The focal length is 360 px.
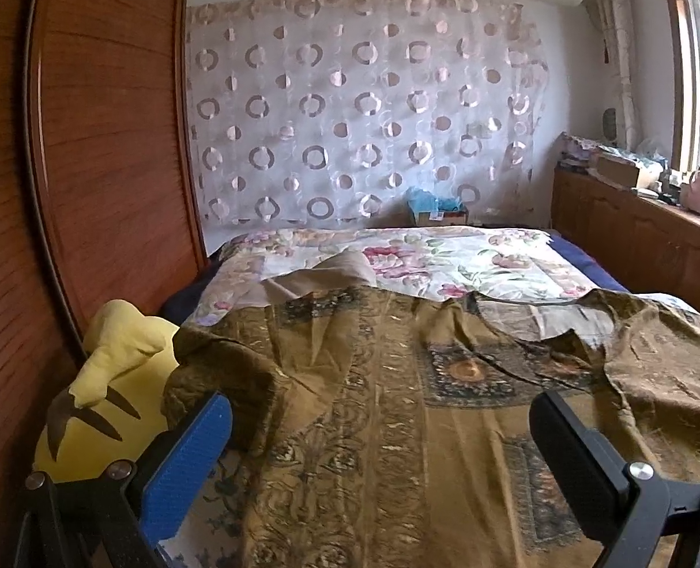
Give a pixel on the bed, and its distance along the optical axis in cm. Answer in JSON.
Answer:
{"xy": [503, 261], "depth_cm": 117.2}

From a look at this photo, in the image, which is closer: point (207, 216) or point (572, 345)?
point (572, 345)

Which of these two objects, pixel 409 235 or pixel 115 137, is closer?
pixel 115 137

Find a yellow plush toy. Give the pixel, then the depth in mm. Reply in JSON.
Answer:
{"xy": [100, 399], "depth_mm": 371}

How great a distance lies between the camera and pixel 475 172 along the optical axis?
197.4 cm

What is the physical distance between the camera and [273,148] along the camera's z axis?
1.91 meters

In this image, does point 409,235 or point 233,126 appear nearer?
point 409,235

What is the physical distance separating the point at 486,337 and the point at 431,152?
182.1 centimetres

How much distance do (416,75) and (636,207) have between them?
136.8 cm

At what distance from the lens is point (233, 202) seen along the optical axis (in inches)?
80.14

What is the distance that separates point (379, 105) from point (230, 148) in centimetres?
88.1

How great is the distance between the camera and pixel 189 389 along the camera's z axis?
25.7 cm

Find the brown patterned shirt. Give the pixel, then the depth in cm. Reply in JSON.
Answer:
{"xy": [388, 457], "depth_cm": 22.1}

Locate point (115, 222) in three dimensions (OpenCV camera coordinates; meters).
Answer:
(-0.557, -0.149, 0.703)

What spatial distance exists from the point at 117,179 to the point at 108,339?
0.48 meters

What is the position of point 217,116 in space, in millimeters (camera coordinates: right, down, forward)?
(-783, -969, 1808)

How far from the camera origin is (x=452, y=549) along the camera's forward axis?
6.10 inches

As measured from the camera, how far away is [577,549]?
0.14 meters

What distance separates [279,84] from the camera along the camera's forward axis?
5.728ft

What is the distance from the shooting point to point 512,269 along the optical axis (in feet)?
3.62
